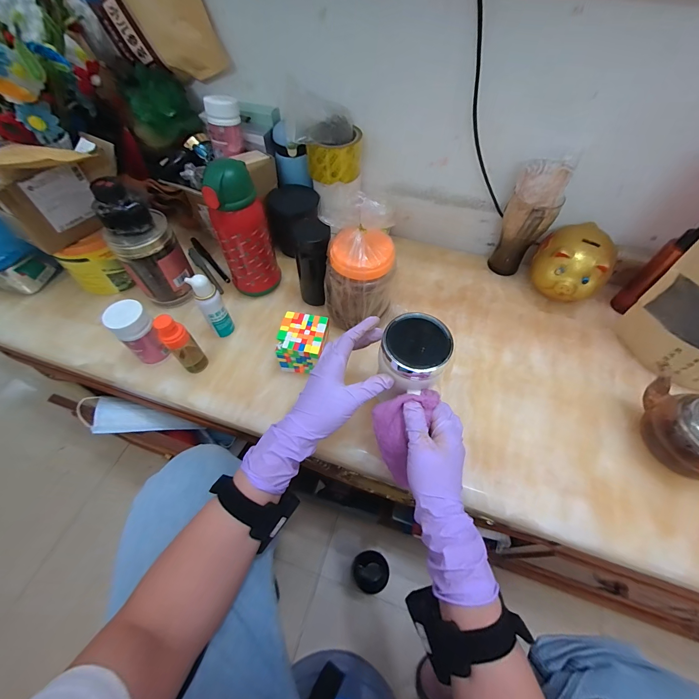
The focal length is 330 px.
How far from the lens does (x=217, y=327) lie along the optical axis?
0.50 metres

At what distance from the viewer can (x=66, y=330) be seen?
53.6 cm

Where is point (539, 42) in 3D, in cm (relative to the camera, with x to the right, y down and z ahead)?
(23.2, -37.4, 39.6)

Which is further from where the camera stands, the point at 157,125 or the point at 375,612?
the point at 375,612

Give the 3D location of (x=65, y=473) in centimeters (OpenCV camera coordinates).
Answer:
(-73.7, 32.3, 84.3)

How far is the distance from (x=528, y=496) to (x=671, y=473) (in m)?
0.19

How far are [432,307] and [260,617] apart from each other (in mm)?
491

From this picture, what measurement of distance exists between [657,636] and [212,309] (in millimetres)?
1089

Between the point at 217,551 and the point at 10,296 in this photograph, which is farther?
the point at 10,296

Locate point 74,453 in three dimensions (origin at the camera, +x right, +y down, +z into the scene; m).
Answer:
(-0.743, 0.281, 0.879)

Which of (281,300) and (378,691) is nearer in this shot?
(281,300)

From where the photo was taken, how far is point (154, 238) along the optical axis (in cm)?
46.9

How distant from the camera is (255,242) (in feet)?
1.59

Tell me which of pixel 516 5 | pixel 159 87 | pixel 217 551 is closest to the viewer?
pixel 217 551

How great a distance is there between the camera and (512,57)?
0.41 meters

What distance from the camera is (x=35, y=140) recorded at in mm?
499

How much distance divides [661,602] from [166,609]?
752mm

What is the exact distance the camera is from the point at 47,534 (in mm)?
775

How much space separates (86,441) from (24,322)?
0.47 m

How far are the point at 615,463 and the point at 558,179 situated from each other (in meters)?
0.38

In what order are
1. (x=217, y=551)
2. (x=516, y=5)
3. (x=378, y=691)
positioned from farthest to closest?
1. (x=378, y=691)
2. (x=516, y=5)
3. (x=217, y=551)

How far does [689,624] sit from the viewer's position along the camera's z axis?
0.57 meters

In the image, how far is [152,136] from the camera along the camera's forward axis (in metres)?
0.56
